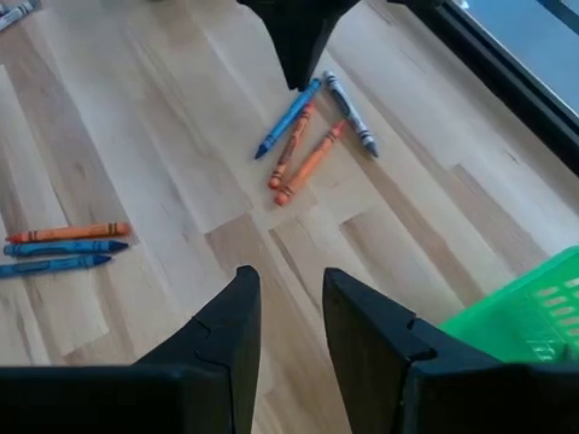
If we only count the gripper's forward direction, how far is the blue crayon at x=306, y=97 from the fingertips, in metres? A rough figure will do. around 0.25 metres
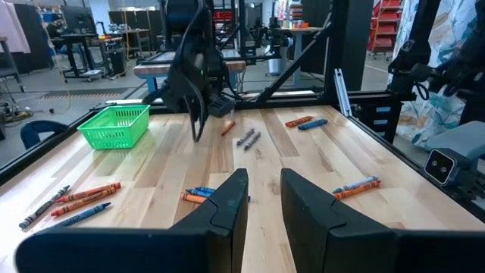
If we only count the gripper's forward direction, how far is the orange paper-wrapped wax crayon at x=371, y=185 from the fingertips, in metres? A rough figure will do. around 0.24 metres
